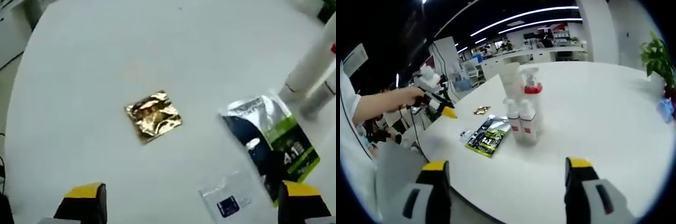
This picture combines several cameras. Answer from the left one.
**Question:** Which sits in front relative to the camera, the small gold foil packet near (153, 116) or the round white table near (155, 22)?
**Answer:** The small gold foil packet

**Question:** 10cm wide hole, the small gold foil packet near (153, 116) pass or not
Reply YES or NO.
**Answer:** YES

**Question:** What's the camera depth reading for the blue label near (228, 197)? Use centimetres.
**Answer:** Approx. 17.8cm

